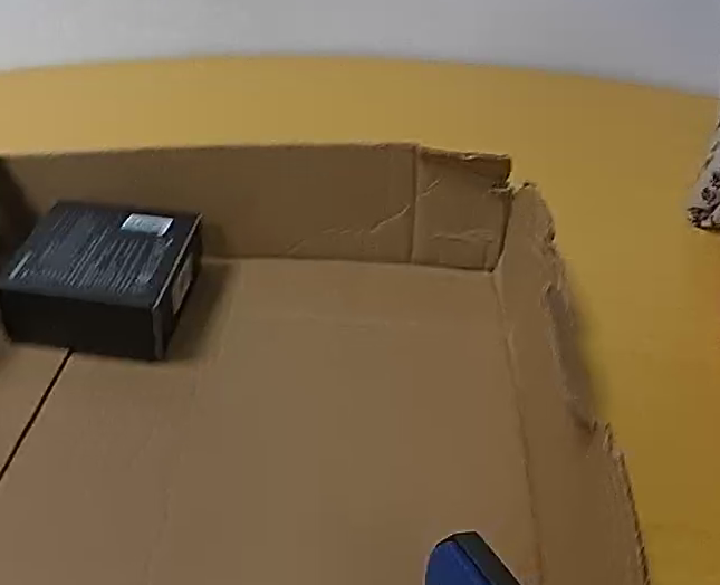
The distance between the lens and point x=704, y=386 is 0.392 m.
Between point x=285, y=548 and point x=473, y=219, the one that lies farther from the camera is point x=473, y=219.
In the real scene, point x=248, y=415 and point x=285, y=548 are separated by 0.083 m, point to point.
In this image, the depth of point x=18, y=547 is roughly 0.262 m.
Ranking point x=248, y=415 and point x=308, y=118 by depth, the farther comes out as point x=308, y=118.
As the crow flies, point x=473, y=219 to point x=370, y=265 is 0.076 m.
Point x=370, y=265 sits 0.457 m from the camera.
